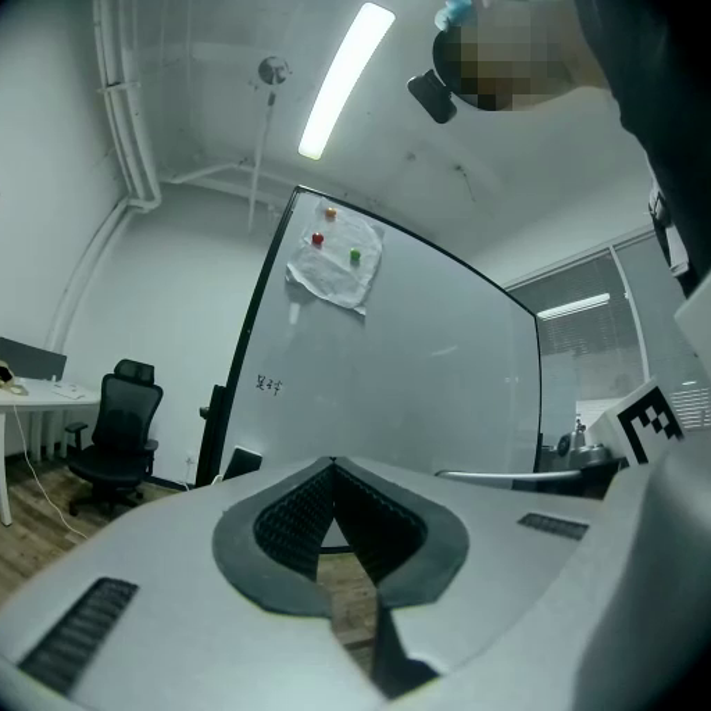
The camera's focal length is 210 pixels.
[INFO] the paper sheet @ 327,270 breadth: 7.9 inches
